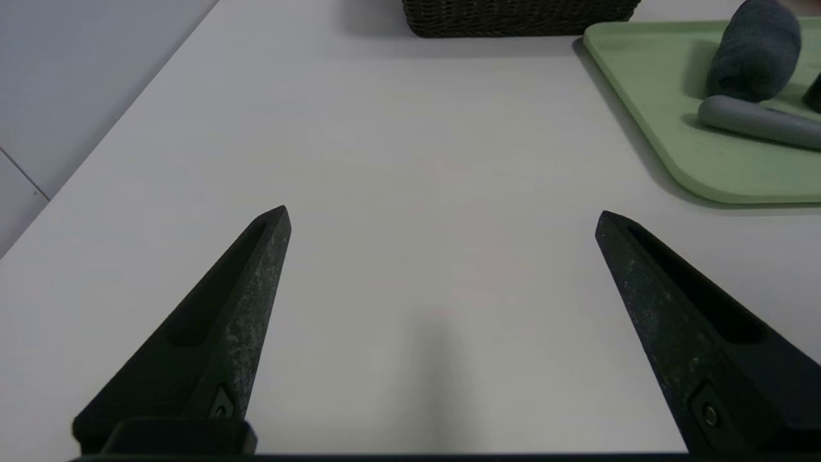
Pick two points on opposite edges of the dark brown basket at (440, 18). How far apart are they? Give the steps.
True size ≈ 23.2 cm
Edge pixels: (406, 18), (628, 18)
Apparent size = 628 - 406 = 222 px
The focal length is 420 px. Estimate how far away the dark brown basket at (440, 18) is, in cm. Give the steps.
Distance from the camera = focal length × true size / apparent size = 420 × 23.2 / 222 = 43.9 cm
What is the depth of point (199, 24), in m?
0.486
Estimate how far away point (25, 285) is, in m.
0.232
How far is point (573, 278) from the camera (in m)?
0.228
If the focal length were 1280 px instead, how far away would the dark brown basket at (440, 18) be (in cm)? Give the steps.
Distance from the camera = focal length × true size / apparent size = 1280 × 23.2 / 222 = 133.8 cm
